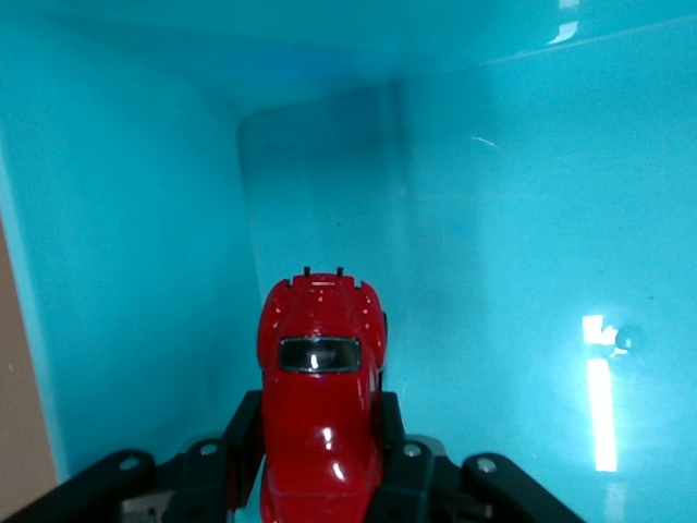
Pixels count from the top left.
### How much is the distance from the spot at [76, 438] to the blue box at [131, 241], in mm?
61 mm.

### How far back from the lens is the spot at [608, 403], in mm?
176 mm.

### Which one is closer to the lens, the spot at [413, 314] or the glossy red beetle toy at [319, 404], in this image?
The glossy red beetle toy at [319, 404].

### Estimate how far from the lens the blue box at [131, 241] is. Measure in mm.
139 mm.

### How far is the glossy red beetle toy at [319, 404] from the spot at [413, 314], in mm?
79 mm.

